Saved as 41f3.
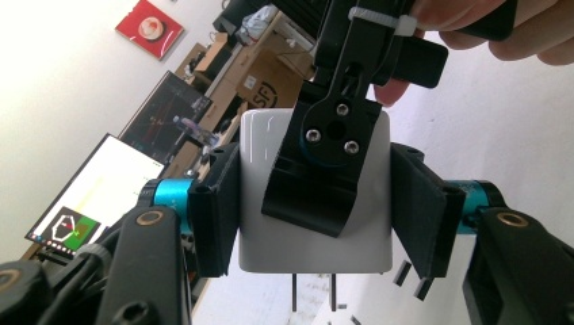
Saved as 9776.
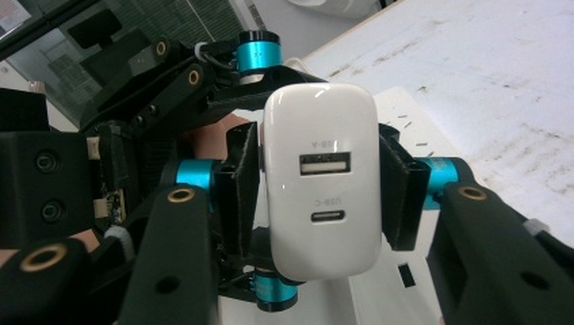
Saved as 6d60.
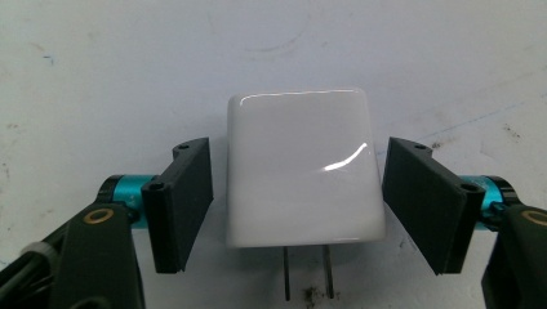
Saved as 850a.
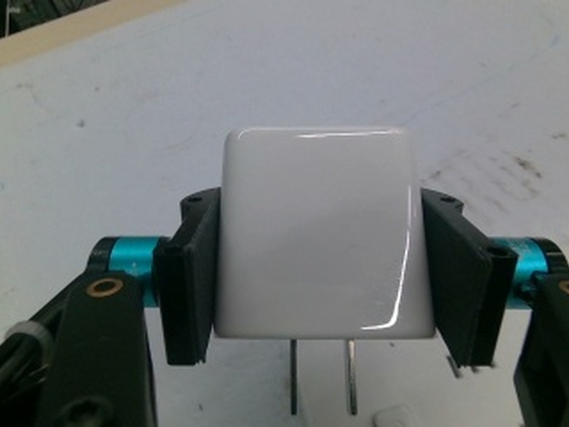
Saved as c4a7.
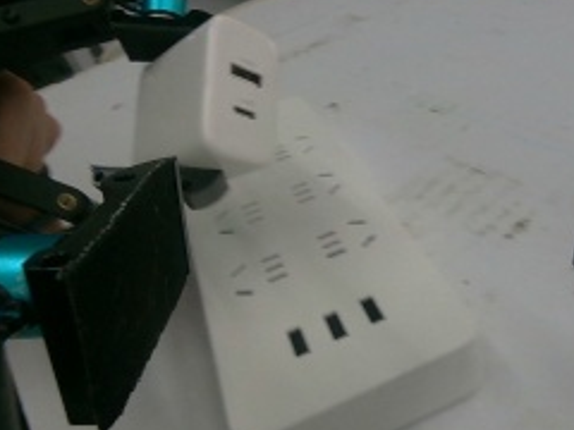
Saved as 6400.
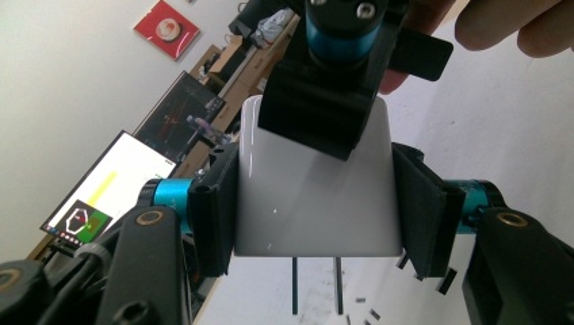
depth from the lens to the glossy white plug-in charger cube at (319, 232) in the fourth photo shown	0.08 m.
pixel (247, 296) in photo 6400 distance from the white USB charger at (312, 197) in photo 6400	0.32 m.
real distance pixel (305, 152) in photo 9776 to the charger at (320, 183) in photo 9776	0.01 m.
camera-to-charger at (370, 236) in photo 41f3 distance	0.08 m.
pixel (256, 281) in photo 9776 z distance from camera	0.10 m.
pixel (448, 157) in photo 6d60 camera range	0.11 m.
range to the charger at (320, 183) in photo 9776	0.08 m.
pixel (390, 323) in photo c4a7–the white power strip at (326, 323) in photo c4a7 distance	0.02 m.
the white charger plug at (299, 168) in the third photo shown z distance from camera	0.08 m.
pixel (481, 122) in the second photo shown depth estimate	0.24 m.
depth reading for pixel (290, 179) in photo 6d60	0.08 m.
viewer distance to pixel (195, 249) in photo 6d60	0.10 m.
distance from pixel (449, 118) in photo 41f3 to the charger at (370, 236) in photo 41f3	0.18 m.
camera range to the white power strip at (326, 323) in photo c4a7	0.18 m.
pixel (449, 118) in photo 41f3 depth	0.22 m.
